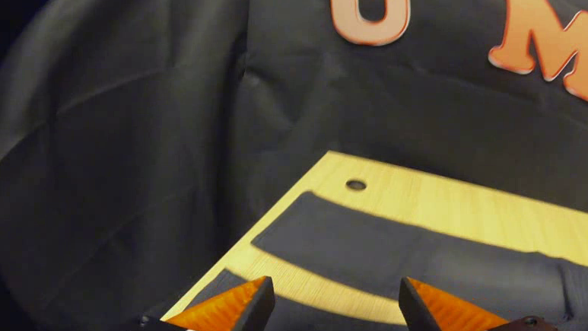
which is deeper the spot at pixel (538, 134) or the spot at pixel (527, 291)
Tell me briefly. the spot at pixel (538, 134)
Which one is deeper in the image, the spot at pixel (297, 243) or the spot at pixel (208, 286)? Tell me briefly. The spot at pixel (297, 243) is farther.
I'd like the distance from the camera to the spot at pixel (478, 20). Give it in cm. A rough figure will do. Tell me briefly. It's roughly 35 cm from the lens.
